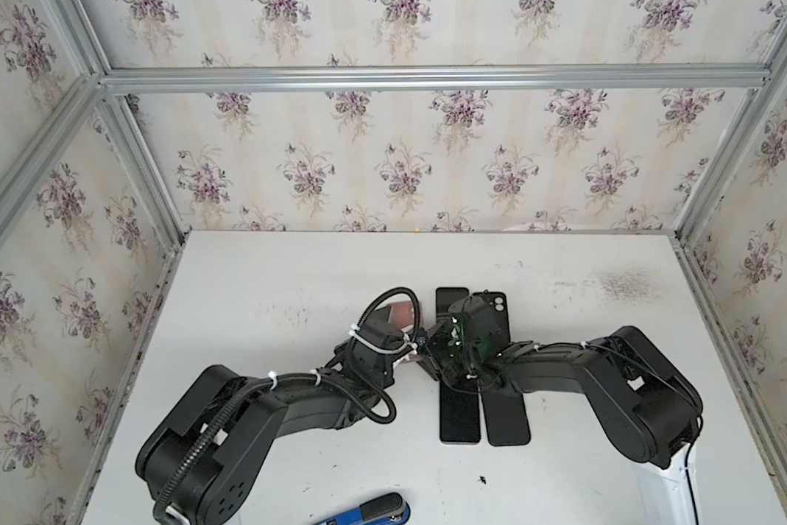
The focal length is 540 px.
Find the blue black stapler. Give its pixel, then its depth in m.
(389, 509), 0.793 m
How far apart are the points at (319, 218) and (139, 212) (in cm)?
37.6
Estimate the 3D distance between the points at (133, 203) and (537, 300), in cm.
85.8
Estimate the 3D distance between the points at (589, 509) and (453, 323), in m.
0.37
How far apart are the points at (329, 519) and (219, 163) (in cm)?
76.9
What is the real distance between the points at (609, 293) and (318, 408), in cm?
74.7
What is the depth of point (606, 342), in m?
0.62
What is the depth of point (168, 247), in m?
1.25
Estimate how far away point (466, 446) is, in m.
0.91
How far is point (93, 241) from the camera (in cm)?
97.2
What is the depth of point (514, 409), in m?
0.95
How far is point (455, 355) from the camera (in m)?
0.89
